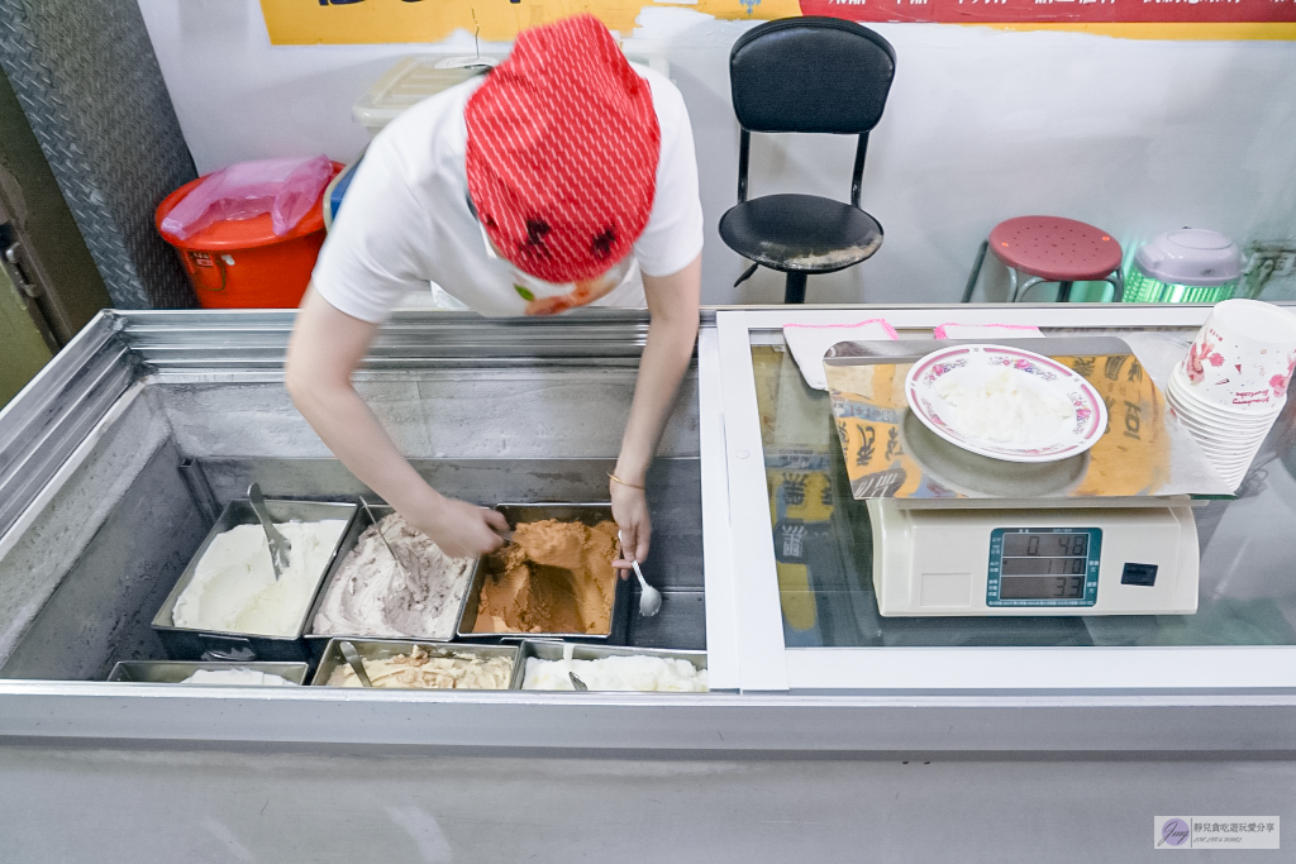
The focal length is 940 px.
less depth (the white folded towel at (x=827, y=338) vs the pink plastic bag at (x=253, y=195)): the white folded towel
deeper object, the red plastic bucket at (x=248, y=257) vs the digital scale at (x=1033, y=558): the red plastic bucket
